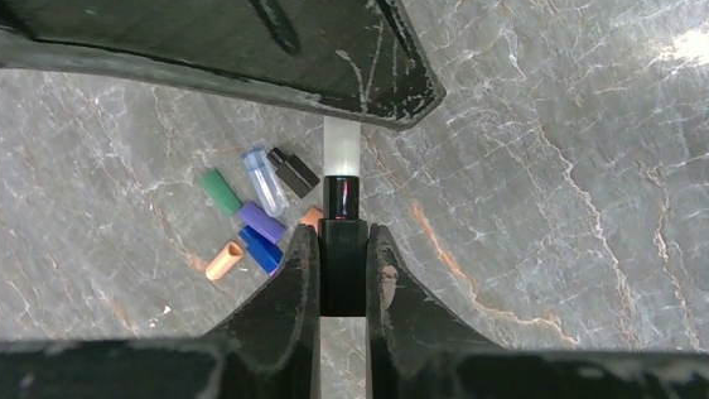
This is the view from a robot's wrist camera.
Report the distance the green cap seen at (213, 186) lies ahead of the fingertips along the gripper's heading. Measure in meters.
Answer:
Roughly 0.13 m ahead of the tips.
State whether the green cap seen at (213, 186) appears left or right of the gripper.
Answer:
left
